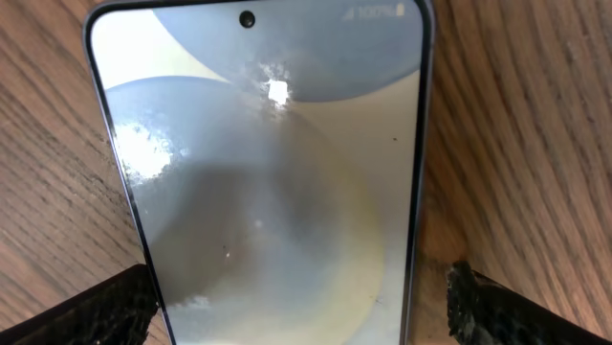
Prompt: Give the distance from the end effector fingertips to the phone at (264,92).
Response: 58 millimetres away.

